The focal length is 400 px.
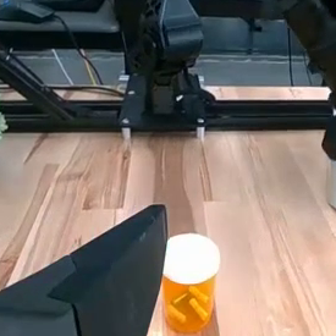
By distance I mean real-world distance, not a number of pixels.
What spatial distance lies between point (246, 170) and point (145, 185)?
130 millimetres

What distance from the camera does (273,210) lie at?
0.437 m

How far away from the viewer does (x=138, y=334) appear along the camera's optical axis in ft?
0.289

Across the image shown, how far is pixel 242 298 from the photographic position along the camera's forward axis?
0.341 meters

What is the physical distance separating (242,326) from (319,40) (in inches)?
10.44

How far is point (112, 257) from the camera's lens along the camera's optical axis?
77 mm

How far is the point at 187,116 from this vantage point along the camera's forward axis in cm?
59.3

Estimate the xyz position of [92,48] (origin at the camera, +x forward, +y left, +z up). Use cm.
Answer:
(91.2, 16.3, 26.7)

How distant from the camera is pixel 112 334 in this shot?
75 mm

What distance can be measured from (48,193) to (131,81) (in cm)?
30.6

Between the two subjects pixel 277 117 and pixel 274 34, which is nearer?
pixel 277 117

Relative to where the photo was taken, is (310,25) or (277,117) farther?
(277,117)

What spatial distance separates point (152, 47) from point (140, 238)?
47.8cm

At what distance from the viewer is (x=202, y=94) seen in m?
0.625

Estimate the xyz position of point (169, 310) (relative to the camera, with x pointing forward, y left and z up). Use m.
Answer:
(0.312, -0.002, -0.109)

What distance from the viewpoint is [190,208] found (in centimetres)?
44.8

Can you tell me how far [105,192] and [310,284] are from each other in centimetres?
25.0

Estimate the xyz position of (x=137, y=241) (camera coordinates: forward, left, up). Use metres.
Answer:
(0.085, 0.006, -0.015)

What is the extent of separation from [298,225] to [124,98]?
392 millimetres

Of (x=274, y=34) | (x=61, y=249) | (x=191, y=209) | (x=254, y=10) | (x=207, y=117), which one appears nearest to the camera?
(x=61, y=249)

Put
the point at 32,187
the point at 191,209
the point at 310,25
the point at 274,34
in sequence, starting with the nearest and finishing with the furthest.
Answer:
the point at 310,25 → the point at 191,209 → the point at 32,187 → the point at 274,34

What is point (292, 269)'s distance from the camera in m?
0.365

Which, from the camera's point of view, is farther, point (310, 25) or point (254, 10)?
point (254, 10)
